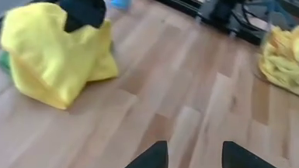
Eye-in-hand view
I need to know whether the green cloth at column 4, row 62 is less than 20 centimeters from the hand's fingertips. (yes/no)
No
